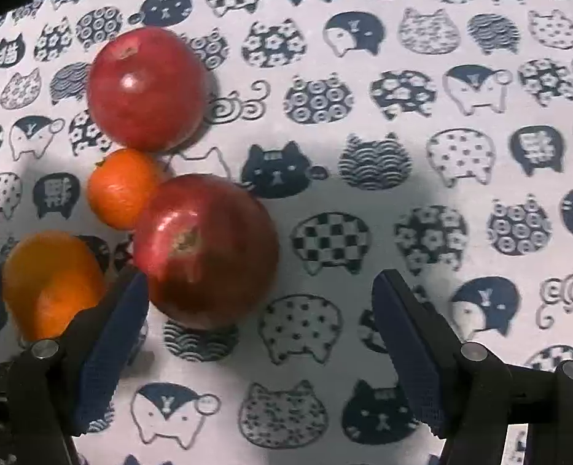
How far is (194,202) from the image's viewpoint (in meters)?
0.152

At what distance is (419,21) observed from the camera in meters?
0.211

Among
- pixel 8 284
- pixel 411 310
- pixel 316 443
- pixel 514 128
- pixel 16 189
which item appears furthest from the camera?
pixel 16 189

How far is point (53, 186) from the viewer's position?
0.710ft

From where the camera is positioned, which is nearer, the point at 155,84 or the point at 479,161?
the point at 155,84

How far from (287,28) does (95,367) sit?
22.4 centimetres

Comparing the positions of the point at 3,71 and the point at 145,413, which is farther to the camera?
the point at 3,71

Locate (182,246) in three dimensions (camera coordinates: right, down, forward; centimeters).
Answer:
(-4.1, 0.6, 14.6)

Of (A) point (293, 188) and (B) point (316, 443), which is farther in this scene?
(A) point (293, 188)

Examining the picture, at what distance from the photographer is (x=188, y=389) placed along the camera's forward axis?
181 millimetres

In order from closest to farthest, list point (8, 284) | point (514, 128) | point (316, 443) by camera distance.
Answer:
point (8, 284), point (316, 443), point (514, 128)

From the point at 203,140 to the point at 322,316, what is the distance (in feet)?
0.400

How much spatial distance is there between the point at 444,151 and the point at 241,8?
16.2cm

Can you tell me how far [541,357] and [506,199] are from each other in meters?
0.092

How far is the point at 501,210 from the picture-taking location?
0.617 feet

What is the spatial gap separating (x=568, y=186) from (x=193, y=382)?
23.6 cm

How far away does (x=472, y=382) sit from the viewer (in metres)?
0.071

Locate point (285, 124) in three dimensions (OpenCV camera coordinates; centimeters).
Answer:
(0.0, -6.3, 21.5)

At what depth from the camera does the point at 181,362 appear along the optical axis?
0.614ft

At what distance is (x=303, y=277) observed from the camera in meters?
0.195

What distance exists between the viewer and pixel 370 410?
0.562 ft

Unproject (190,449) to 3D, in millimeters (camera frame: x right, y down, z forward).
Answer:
(-46, 113, 166)

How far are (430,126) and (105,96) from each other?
181mm
